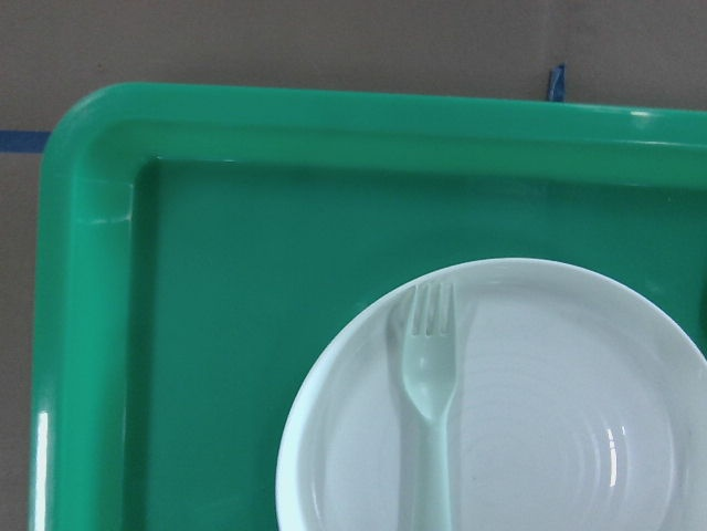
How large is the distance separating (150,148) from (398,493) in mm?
185

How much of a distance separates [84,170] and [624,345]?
0.781 ft

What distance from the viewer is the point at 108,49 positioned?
227mm

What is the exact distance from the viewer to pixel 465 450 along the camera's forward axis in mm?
227

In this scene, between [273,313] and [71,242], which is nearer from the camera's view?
[71,242]

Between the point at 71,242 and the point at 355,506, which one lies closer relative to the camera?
the point at 71,242

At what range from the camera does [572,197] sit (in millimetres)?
224

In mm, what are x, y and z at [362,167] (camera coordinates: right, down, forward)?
(4, -43, 223)

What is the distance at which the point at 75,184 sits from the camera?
0.202m

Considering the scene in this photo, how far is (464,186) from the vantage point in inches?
8.82

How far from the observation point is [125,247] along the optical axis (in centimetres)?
22.4

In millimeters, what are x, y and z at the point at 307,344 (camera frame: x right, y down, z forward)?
(-20, 34, 228)

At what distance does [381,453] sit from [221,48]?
0.630 feet

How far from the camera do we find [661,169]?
213 millimetres

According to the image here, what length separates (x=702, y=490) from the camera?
22.2 centimetres

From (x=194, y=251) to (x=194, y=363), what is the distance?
0.163 ft

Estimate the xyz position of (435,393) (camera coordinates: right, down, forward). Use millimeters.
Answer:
(36, 55, 223)

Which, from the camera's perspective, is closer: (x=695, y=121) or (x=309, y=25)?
(x=695, y=121)

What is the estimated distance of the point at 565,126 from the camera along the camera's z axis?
19.5 cm

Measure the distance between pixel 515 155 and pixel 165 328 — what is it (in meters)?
0.167

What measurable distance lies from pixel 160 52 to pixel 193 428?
0.552 ft
